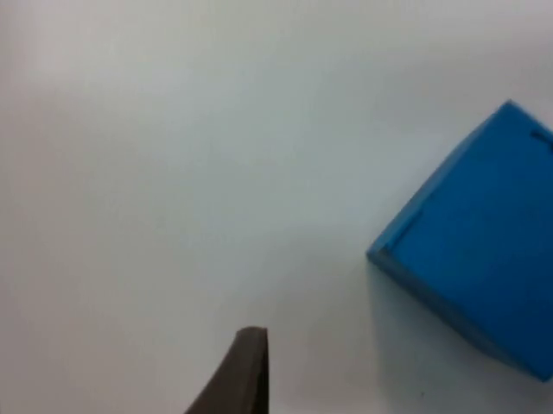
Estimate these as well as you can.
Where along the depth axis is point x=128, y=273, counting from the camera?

18.3 cm.

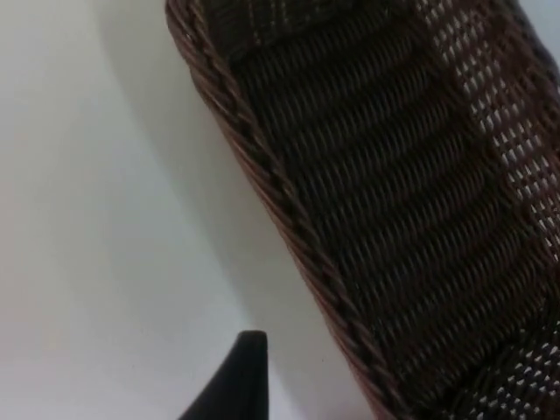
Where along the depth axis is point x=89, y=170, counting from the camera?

27.7 cm.

